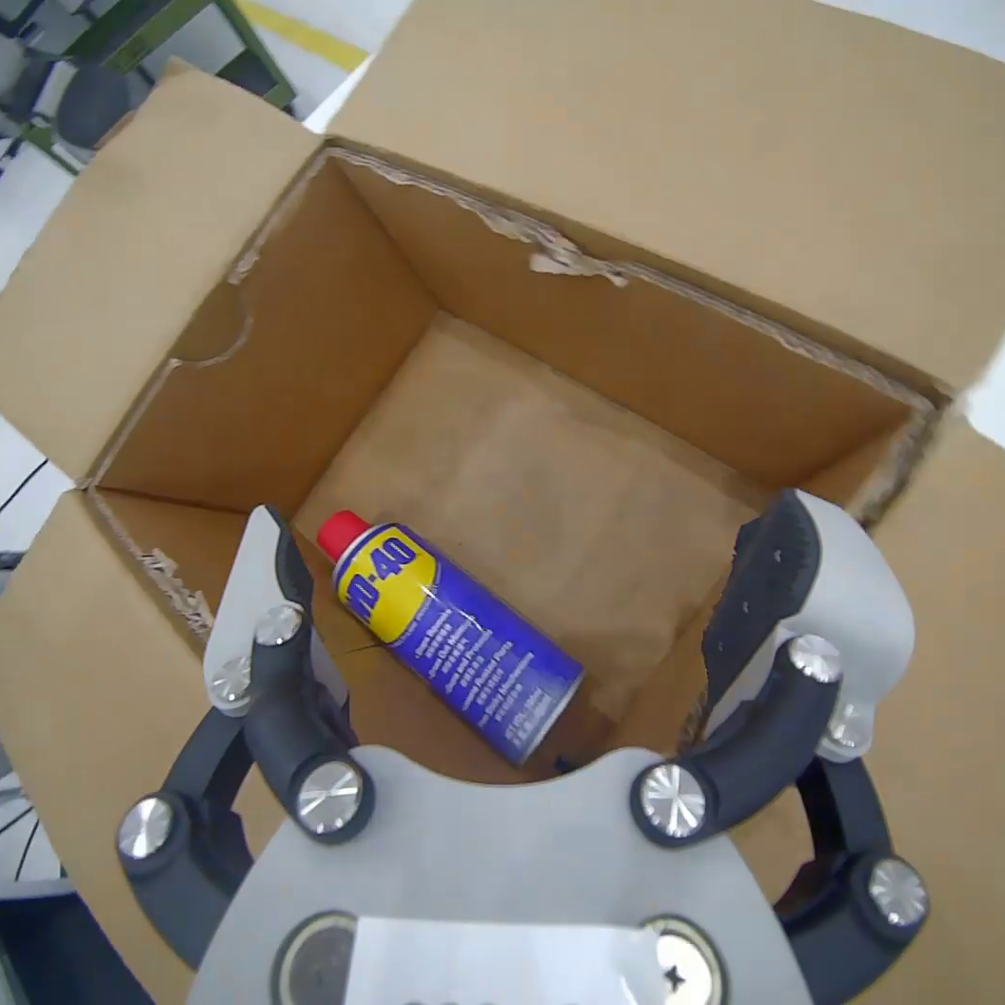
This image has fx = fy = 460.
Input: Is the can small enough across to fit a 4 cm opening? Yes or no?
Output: No
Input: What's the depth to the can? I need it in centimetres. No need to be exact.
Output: 25 cm
